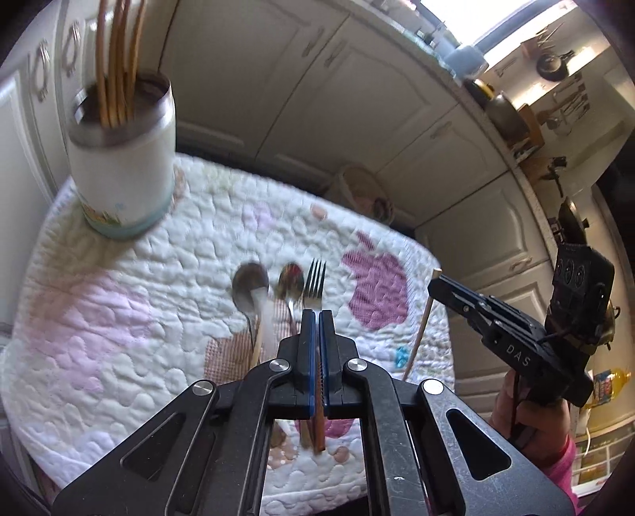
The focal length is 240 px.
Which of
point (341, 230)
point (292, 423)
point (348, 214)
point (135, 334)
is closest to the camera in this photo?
point (135, 334)

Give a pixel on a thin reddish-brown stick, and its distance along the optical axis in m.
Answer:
(318,433), 0.204 m

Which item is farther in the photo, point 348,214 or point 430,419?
point 348,214

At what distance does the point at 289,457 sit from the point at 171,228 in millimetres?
256

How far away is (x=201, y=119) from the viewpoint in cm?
70.3

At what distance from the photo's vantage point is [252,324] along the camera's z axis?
8.73 inches

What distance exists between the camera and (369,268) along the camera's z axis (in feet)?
1.092

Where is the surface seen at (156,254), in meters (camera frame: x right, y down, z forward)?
(-0.147, -0.005, 0.196)

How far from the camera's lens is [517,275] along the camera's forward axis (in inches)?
28.83

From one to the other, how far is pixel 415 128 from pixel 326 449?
2.994 feet

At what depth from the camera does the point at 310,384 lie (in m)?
0.073

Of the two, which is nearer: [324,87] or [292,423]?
[292,423]

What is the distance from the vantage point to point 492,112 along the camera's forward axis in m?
0.706

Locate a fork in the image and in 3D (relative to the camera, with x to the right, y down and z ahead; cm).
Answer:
(314, 283), at (0.1, 2.7, 27.1)

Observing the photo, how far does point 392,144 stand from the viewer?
0.803 m

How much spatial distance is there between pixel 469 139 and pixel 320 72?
604 millimetres

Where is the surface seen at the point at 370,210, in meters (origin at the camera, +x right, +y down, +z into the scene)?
(0.223, -0.193, 0.927)

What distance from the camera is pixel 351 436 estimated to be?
221 mm

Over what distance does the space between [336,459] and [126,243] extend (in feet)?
1.012
